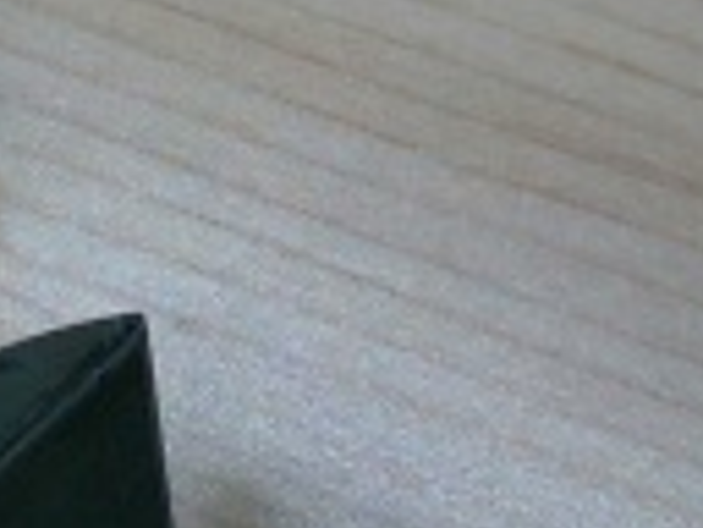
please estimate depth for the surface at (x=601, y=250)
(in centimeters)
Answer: 10.8
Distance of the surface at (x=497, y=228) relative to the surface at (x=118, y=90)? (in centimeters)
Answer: 4.2
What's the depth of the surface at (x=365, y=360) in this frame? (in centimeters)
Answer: 10.8
